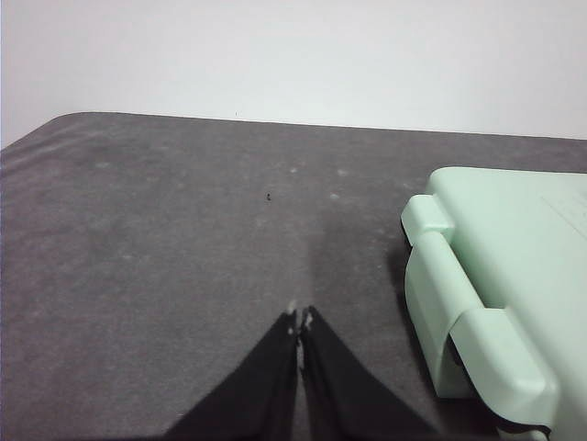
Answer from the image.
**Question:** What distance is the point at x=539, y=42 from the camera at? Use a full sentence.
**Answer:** The point at x=539, y=42 appears at a camera distance of 64.8 cm.

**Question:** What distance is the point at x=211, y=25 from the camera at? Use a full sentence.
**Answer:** The point at x=211, y=25 appears at a camera distance of 63.0 cm.

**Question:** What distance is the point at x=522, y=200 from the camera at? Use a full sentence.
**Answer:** The point at x=522, y=200 appears at a camera distance of 29.7 cm.

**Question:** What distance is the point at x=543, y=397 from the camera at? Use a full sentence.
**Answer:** The point at x=543, y=397 appears at a camera distance of 17.0 cm.

